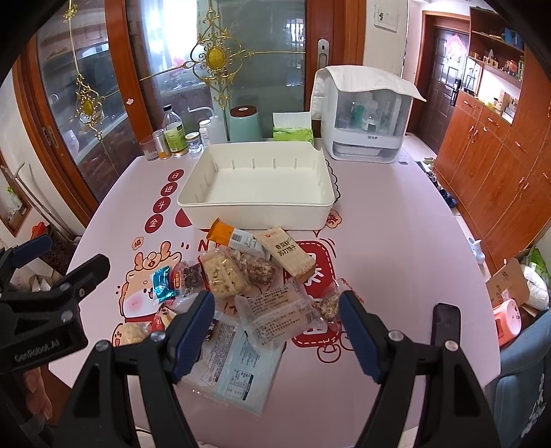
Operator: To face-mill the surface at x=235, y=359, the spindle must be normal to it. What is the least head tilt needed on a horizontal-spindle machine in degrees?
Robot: 69
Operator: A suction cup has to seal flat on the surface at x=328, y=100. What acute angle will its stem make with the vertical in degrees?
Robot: 89
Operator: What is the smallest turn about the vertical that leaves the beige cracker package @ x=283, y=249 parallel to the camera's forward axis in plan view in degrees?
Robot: 37
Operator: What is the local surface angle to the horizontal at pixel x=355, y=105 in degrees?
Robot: 88
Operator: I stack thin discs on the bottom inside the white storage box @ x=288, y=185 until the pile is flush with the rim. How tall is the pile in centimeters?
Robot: 8.3
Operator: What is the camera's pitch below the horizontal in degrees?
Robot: 49
